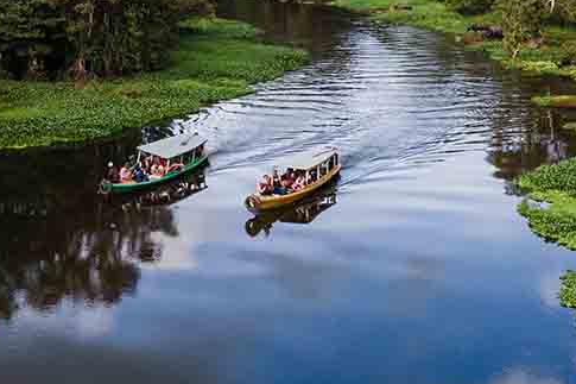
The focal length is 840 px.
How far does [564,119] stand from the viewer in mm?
57091

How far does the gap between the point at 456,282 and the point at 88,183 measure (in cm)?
2180

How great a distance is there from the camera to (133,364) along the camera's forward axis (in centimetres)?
2708

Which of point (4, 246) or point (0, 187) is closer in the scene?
point (4, 246)

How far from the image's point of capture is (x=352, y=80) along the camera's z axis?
235 feet

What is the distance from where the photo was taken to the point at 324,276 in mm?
33332

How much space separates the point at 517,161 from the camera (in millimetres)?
48210

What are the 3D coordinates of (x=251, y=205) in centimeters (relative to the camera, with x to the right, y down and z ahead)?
(-175, 60, 4117)

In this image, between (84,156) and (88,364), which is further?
(84,156)

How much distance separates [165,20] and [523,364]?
5541 centimetres

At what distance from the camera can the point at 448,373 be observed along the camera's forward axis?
84.9 feet

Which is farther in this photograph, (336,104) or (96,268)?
(336,104)

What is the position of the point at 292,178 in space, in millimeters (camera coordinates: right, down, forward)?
(285, -691, 42314)

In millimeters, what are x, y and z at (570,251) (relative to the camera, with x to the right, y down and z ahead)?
(11956, 2498, 34809)

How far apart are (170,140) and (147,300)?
17.6m

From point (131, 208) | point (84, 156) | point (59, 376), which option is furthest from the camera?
point (84, 156)

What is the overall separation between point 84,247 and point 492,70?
49782 millimetres

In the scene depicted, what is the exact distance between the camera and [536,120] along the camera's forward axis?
57.3m

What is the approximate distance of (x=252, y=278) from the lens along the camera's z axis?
109 feet

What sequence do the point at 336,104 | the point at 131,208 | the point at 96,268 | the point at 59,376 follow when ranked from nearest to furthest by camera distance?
the point at 59,376 → the point at 96,268 → the point at 131,208 → the point at 336,104

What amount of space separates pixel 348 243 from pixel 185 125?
23.6 m

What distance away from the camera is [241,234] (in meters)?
38.3

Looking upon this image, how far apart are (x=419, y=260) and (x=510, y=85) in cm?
3958
